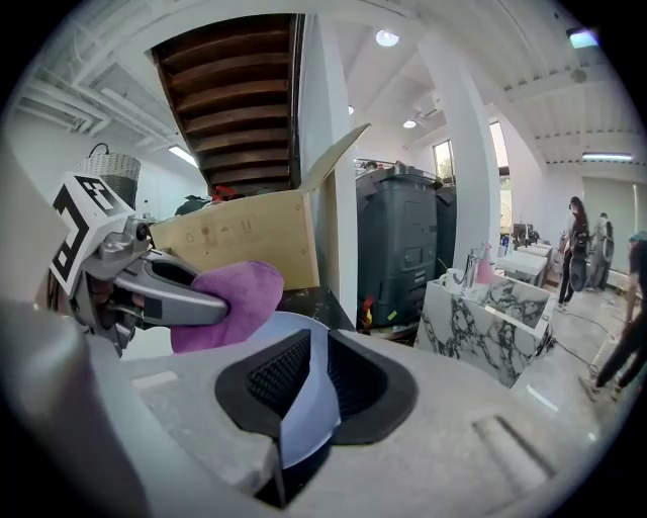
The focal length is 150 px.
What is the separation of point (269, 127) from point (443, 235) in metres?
2.074

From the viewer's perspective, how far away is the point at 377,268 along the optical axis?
0.839 m

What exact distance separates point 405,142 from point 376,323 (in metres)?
6.051

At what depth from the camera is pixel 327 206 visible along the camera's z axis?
79.9 centimetres

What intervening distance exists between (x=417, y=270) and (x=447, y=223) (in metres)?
0.514

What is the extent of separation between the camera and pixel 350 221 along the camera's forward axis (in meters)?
0.670

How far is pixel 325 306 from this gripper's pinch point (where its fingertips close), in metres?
0.272

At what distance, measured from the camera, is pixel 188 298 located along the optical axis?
10.3cm

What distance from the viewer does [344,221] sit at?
66.7 centimetres

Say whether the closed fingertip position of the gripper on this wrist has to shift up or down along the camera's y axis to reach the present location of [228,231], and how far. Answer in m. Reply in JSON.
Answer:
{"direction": "up", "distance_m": 0.121}

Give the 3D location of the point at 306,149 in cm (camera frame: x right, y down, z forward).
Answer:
(-13.1, -105.8, 132.3)

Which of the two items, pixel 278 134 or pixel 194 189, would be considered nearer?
pixel 278 134

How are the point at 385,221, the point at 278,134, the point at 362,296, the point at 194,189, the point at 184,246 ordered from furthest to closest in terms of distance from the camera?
the point at 194,189 → the point at 278,134 → the point at 362,296 → the point at 385,221 → the point at 184,246

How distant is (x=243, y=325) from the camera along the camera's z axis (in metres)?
0.139

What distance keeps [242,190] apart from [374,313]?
2332 millimetres

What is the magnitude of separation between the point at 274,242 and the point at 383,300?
71.8 centimetres

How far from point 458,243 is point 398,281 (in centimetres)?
53.2

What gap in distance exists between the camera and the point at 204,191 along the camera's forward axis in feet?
7.375

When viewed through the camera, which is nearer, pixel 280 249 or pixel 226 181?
pixel 280 249

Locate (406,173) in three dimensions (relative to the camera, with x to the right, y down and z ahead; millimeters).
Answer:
(451, -433, 677)

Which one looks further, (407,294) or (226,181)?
(226,181)

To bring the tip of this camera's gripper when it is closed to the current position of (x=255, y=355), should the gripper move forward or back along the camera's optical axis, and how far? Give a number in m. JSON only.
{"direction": "back", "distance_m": 0.045}

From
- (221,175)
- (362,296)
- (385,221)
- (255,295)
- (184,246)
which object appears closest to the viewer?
(255,295)

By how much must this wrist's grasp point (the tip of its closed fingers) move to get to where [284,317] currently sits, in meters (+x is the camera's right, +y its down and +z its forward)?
(-0.059, 0.059, 0.163)

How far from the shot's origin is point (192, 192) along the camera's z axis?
2.267 m

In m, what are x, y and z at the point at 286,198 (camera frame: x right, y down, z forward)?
(-0.085, -0.147, 0.369)

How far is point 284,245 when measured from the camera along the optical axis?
414mm
